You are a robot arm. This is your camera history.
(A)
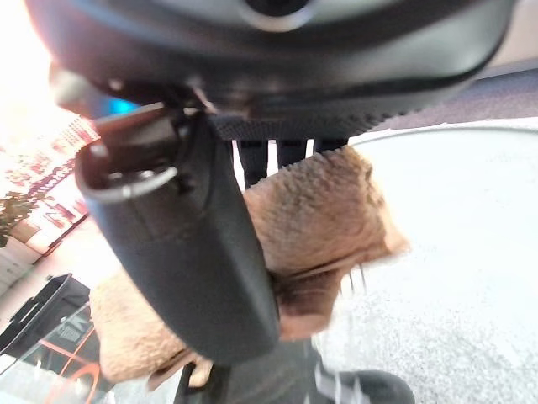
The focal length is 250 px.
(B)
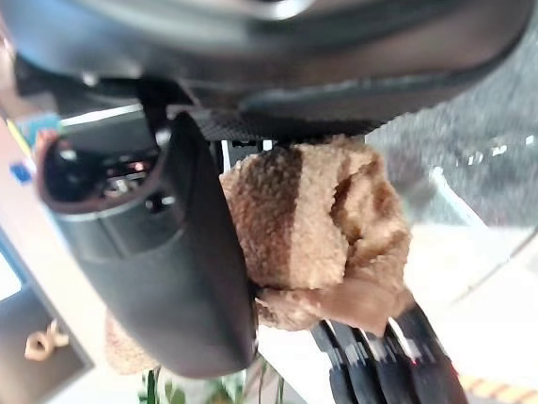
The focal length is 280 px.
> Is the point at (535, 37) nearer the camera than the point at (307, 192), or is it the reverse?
the point at (307, 192)
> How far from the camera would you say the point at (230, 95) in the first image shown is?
5.2 cm
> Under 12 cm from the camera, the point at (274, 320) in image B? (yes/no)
yes
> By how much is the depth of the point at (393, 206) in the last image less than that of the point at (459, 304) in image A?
10.5 cm
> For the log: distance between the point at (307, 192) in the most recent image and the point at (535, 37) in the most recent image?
52.2 cm
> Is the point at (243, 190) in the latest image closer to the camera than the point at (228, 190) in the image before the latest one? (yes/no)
no
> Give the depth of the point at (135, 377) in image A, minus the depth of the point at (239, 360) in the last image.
2.9 cm
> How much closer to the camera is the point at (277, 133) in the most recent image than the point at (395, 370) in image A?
5.6 cm
